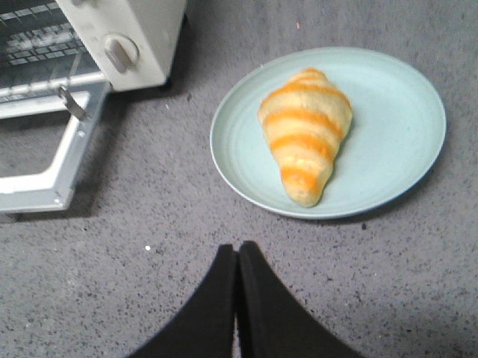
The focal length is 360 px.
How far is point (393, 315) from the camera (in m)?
0.241
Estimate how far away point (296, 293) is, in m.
0.264
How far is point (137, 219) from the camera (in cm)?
33.7
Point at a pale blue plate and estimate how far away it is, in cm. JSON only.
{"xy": [388, 149], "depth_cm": 31.5}
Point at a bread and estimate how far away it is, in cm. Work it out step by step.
Pixel: (305, 130)
Edge pixels: (271, 152), (352, 120)
Size in pixels = sqrt((352 - 271)**2 + (152 - 120)**2) = 87 px
Actual size ~ 7.7 cm
Distance from the camera = focal length * actual size / size in pixels = 360 * 7.7 / 87 = 31.9 cm
